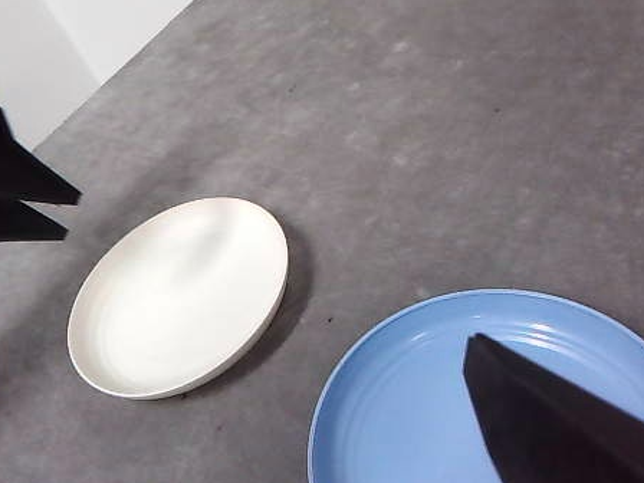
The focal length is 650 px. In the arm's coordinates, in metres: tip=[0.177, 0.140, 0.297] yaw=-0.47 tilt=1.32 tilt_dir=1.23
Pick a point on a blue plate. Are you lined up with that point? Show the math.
Blue plate: at (403, 475)
Going straight down, the gripper lands: below the picture
Offset right in the picture ≈ -0.020 m
Offset up in the picture ≈ 0.120 m
Picture right, in the arm's axes = (cos(yaw), sin(yaw)) = (cos(-0.47), sin(-0.47)) = (0.892, -0.453)
Picture up, in the arm's axes = (-sin(yaw), cos(yaw)) = (0.453, 0.892)
Move = offset right × picture right + offset up × picture up = -0.020 × (0.892, -0.453) + 0.120 × (0.453, 0.892) = (0.037, 0.116) m
Goal = tip + move = (0.177, 0.140) + (0.037, 0.116) = (0.214, 0.256) m
Distance to move = √(0.037² + 0.116²) = 0.122 m
Lined up (within 0.02 m)? 0.122 ≥ 0.02, so no
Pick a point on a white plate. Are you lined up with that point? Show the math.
White plate: at (181, 296)
Going straight down, the gripper lands: below the picture
Offset right in the picture ≈ -0.168 m
Offset up in the picture ≈ 0.311 m
Picture right, in the arm's axes = (cos(yaw), sin(yaw)) = (cos(-0.47), sin(-0.47)) = (0.892, -0.453)
Picture up, in the arm's axes = (-sin(yaw), cos(yaw)) = (0.453, 0.892)
Move = offset right × picture right + offset up × picture up = -0.168 × (0.892, -0.453) + 0.311 × (0.453, 0.892) = (-0.009, 0.354) m
Goal = tip + move = (0.177, 0.140) + (-0.009, 0.354) = (0.168, 0.494) m
Distance to move = √((-0.009)² + 0.354²) = 0.354 m
Lined up (within 0.02 m)? 0.354 ≥ 0.02, so no
